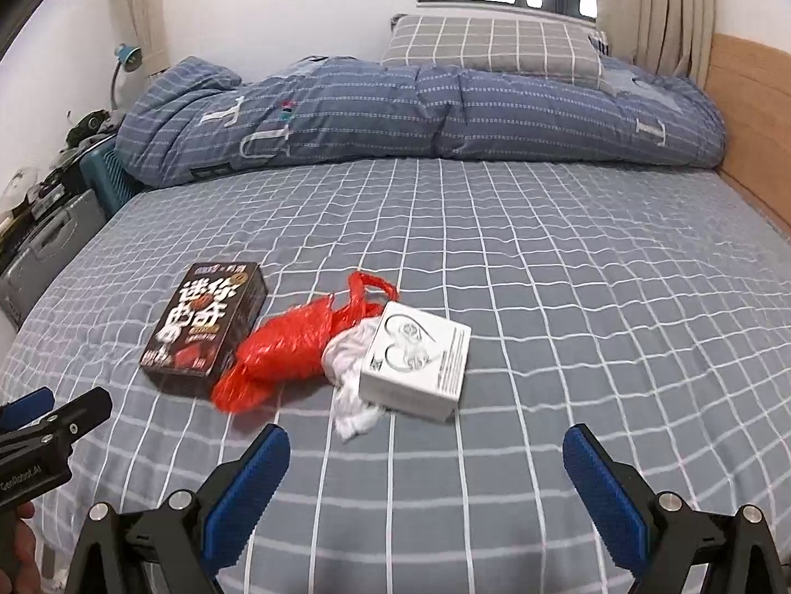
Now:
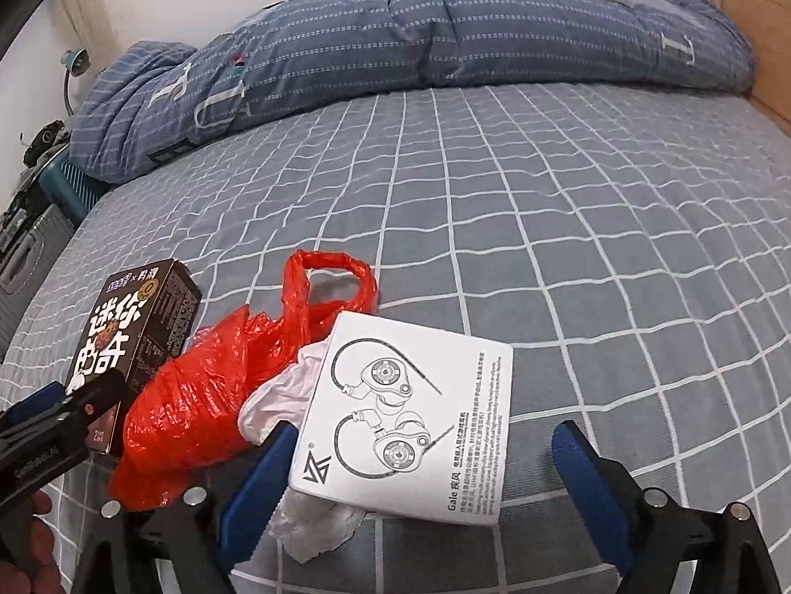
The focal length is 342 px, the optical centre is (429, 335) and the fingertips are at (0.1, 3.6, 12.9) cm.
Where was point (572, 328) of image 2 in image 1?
[509, 332]
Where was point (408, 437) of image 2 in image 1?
[418, 356]
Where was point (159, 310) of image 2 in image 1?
[247, 293]
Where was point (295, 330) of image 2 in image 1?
[358, 311]
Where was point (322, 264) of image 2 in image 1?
[367, 282]
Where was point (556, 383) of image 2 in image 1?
[496, 357]
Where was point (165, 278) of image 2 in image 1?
[252, 274]
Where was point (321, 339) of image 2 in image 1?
[372, 317]
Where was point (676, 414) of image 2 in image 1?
[569, 382]
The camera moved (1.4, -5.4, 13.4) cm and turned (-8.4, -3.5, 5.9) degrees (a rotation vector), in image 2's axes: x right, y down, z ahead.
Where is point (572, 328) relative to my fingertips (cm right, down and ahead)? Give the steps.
In image 1: (509, 332)
Lens distortion: small
Without the rotation = (509, 332) rotated by (8.4, 3.5, -5.9) degrees = (529, 271)
Parallax in y = 271 - 328 = -57 px
Pixels from centre = 271 - 335 = -64 px
Depth = (focal length × move down - pixels from centre × move ahead) / parallax = (342 × (-5.4) - (-64) × 13.4) / (-57) = (-1846.8 - (-857.6)) / (-57) = -989.2 / (-57) = 17.4 cm
Right of the camera ≈ 7.8 cm
Down from the camera ≈ -0.4 cm
Offset = (right, down, depth) - fingertips = (7.8, -0.4, 17.4) - (0.1, 3.6, 12.9) = (7.7, -4.0, 4.5) cm
Would closing now pinch that exact spot? no
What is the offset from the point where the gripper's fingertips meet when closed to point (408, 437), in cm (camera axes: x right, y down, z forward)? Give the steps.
In image 1: (418, 356)
Lens distortion: small
Without the rotation = (418, 356) rotated by (8.4, 3.5, -5.9) degrees = (439, 306)
Parallax in y = 306 - 437 = -131 px
Pixels from centre = 306 - 335 = -29 px
Depth = (focal length × move down - pixels from centre × move ahead) / parallax = (342 × (-5.4) - (-29) × 13.4) / (-131) = (-1846.8 - (-388.6)) / (-131) = -1458.2 / (-131) = 11.1 cm
Right of the camera = (x - centre x) × depth / focal length = (408 - 429) × 11.1 / 342 = -0.7 cm
Down from the camera = (y - centre y) × depth / focal length = (437 - 335) × 11.1 / 342 = 3.3 cm
Offset = (right, down, depth) - fingertips = (-0.7, 3.3, 11.1) - (0.1, 3.6, 12.9) = (-0.8, -0.3, -1.8) cm
Would closing now pinch that exact spot? yes
